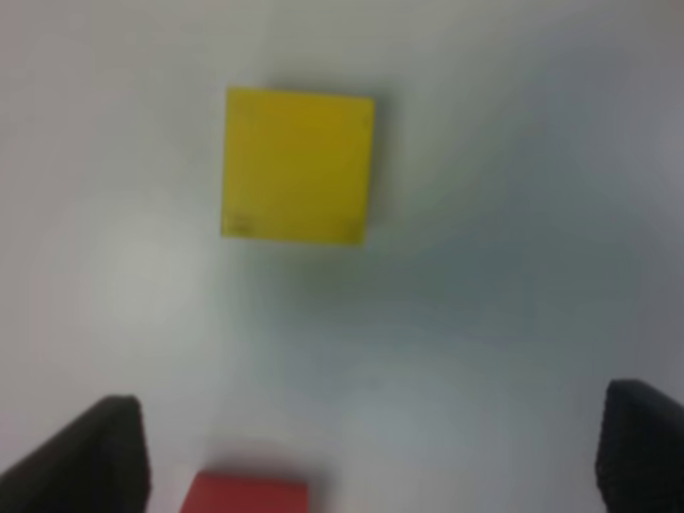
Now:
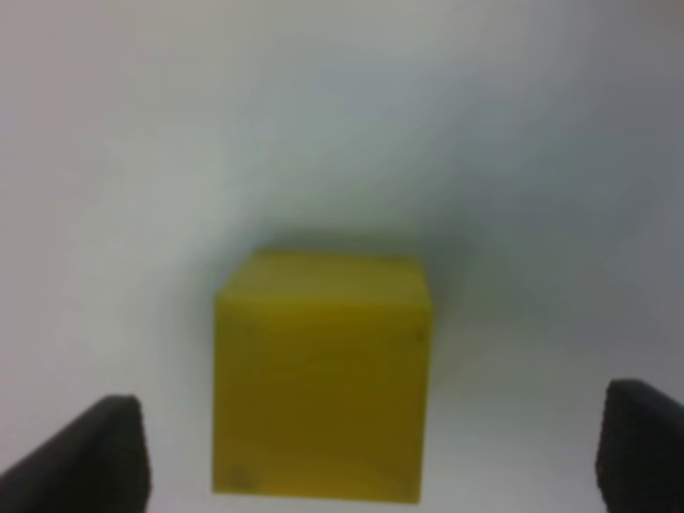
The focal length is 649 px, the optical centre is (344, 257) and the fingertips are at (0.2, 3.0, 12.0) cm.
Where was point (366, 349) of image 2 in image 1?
[329, 130]
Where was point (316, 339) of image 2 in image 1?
[296, 121]
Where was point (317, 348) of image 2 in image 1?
[296, 128]
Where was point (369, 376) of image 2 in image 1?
[330, 149]
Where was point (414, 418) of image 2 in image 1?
[359, 179]
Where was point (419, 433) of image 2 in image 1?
[362, 190]
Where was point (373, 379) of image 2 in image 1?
[333, 151]
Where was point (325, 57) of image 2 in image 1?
out of view
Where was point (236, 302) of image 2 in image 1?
[242, 91]
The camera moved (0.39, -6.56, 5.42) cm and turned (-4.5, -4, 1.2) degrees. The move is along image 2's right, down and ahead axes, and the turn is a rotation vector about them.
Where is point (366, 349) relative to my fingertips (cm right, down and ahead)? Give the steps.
In image 1: (329, 130)
Lens distortion: small
Without the rotation = (329, 130) rotated by (4.5, 4, -1.2) degrees = (371, 76)
Parallax in y = 76 - 349 = -273 px
Pixels from centre = 76 - 257 = -181 px
Depth = (focal length * move down - pixels from centre * move ahead) / parallax = (649 * (-6.56) - (-181) * 5.42) / (-273) = (-4257.44 - (-981.02)) / (-273) = -3276.42 / (-273) = 12.0 cm
Right of the camera = (x - centre x) * depth / focal length = (366 - 344) * 12.0 / 649 = 0.4 cm
Down from the camera = (y - centre y) * depth / focal length = (349 - 257) * 12.0 / 649 = 1.7 cm
Offset = (right, down, depth) - fingertips = (0.4, 1.7, 12.0) - (0.2, 3.0, 12.0) = (0.2, -1.3, 0.0) cm
Between the fingers? maybe
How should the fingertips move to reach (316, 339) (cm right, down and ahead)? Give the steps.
In image 1: (296, 121)
Lens distortion: small
Without the rotation = (296, 121) rotated by (4.5, 4, -1.2) degrees = (337, 68)
Parallax in y = 68 - 339 = -271 px
Pixels from centre = 68 - 257 = -189 px
Depth = (focal length * move down - pixels from centre * move ahead) / parallax = (649 * (-6.56) - (-189) * 5.42) / (-271) = (-4257.44 - (-1024.38)) / (-271) = -3233.06 / (-271) = 11.9 cm
Right of the camera = (x - centre x) * depth / focal length = (316 - 344) * 11.9 / 649 = -0.5 cm
Down from the camera = (y - centre y) * depth / focal length = (339 - 257) * 11.9 / 649 = 1.5 cm
Offset = (right, down, depth) - fingertips = (-0.5, 1.5, 11.9) - (0.2, 3.0, 12.0) = (-0.7, -1.5, -0.1) cm
Between the fingers? maybe
